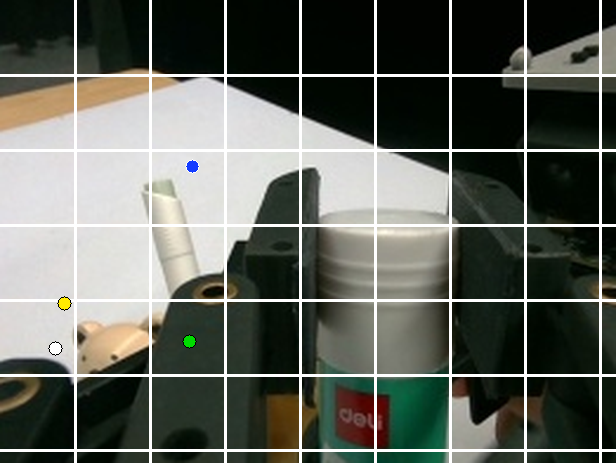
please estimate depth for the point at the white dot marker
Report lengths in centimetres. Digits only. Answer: 27.0
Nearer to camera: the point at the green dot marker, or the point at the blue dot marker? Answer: point at the green dot marker
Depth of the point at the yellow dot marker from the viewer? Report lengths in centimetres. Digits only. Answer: 29.7
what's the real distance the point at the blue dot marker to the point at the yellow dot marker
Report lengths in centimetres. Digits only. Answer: 18.2
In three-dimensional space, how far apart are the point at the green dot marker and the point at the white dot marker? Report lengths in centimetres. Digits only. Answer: 23.8
